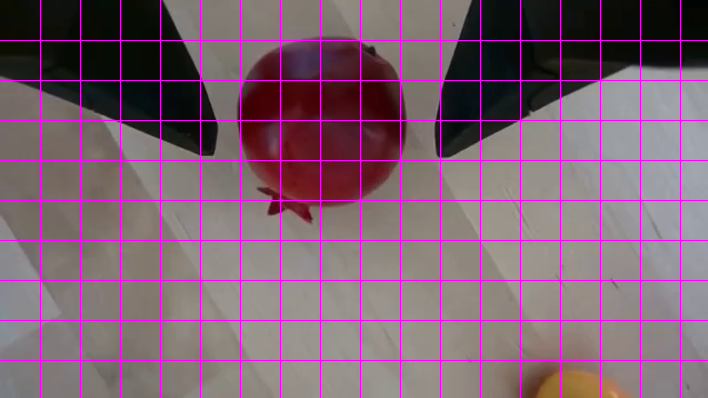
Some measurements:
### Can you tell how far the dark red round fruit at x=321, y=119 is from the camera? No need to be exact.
around 9 centimeters

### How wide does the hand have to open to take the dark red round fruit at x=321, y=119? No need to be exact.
around 4 centimeters

